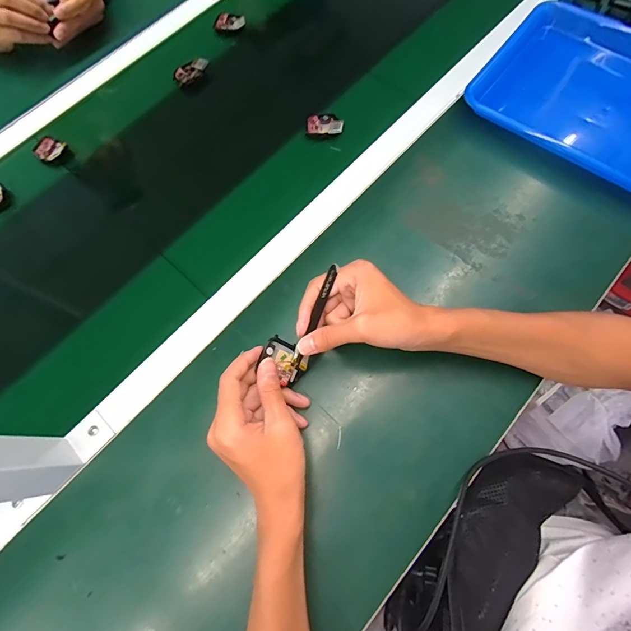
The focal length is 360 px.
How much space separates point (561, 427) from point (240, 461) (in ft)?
2.713

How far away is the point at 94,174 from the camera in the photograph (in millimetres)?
1056

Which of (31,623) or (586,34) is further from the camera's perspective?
(586,34)

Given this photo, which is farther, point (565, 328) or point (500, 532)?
point (500, 532)

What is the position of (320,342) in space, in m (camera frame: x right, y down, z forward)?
(0.005, 0.025, 0.338)

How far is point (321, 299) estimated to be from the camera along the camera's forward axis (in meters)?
0.345

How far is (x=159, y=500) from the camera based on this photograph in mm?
365

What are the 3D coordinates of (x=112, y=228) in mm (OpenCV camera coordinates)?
(-633, -272, 1136)

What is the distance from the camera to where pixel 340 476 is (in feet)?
1.194

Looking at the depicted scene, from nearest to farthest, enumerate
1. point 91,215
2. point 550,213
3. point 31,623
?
1. point 31,623
2. point 550,213
3. point 91,215

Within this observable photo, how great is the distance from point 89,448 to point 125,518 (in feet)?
0.265

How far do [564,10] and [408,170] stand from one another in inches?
13.92

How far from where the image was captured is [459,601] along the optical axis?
0.349m

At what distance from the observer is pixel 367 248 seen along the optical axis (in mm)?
443

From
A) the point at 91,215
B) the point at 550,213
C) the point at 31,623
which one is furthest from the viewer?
the point at 91,215

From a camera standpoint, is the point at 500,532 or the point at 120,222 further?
the point at 120,222

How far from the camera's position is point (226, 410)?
305 mm

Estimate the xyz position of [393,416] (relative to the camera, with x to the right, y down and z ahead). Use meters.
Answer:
(0.081, 0.105, 0.381)

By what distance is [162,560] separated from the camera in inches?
13.67

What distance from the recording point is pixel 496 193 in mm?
466

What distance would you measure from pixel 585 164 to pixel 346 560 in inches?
21.09

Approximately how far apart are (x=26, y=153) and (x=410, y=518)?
694mm

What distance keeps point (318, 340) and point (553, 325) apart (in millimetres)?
223
